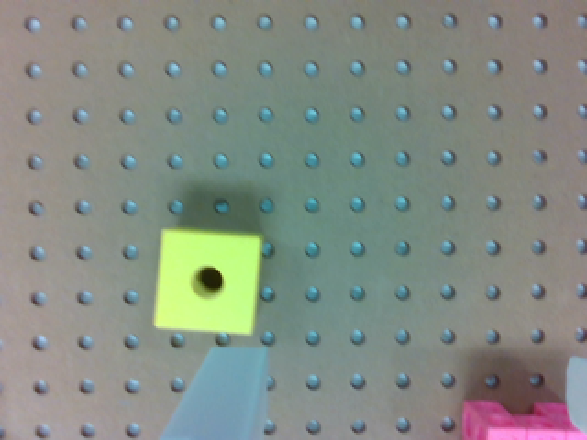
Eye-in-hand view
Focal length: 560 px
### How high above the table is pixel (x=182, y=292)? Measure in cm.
Its height is 3.0 centimeters.

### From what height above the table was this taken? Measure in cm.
The camera is at 31.5 centimeters.

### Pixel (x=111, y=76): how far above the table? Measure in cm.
Its height is 0.0 centimeters.

